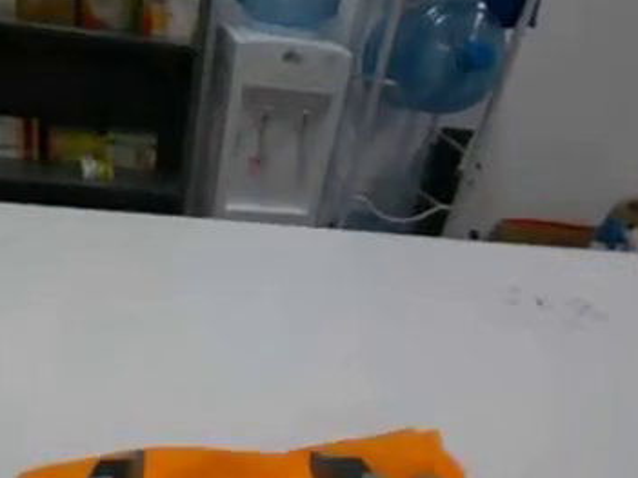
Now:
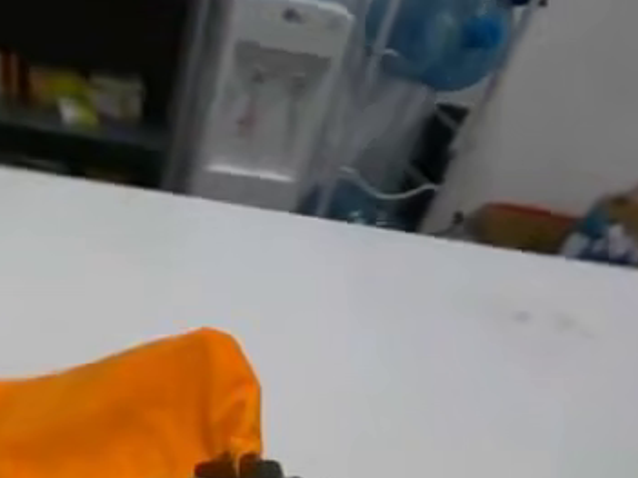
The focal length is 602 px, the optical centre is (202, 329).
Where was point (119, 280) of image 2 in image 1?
[152, 293]
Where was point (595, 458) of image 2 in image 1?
[626, 422]
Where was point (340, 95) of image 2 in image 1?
[345, 129]
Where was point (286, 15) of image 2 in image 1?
[285, 57]
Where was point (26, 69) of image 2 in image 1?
[46, 133]
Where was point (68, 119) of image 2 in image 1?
[88, 174]
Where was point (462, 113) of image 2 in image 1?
[467, 135]
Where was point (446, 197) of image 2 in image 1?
[459, 216]
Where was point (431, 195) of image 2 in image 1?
[444, 215]
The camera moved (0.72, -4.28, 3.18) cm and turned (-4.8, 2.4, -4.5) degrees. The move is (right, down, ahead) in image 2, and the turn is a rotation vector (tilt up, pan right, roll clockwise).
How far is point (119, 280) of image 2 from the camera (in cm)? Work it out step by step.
In image 1: (152, 293)
Lens distortion: small
Without the rotation = (152, 293) rotated by (4.8, -2.4, 4.5) degrees = (131, 237)
Parallax in y = 237 - 280 = -43 px
Pixels from centre = 237 - 329 = -92 px
Depth = (focal length * move down - pixels from centre * move ahead) / parallax = (602 * (-4.28) - (-92) * 3.18) / (-43) = (-2576.56 - (-292.56)) / (-43) = -2284 / (-43) = 53.1 cm
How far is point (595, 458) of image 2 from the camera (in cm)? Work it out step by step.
In image 1: (626, 422)
Lens distortion: small
Without the rotation = (626, 422) rotated by (4.8, -2.4, 4.5) degrees = (579, 400)
Parallax in y = 400 - 458 = -58 px
Pixels from centre = 400 - 329 = 71 px
Depth = (focal length * move down - pixels from centre * move ahead) / parallax = (602 * (-4.28) - 71 * 3.18) / (-58) = (-2576.56 - 225.78) / (-58) = -2802.34 / (-58) = 48.3 cm
